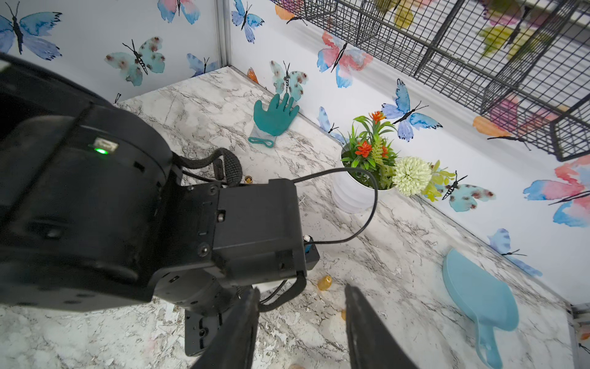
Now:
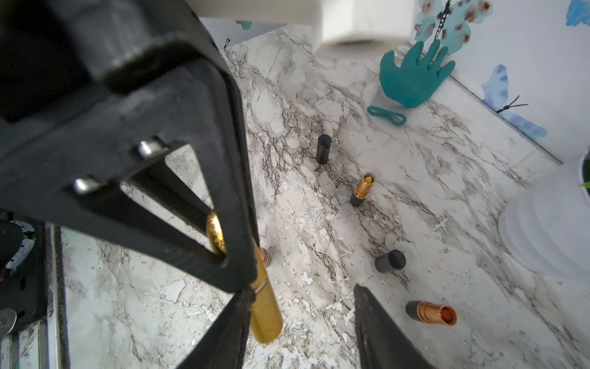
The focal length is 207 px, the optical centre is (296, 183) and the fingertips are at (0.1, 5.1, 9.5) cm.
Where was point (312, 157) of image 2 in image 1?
[211, 177]
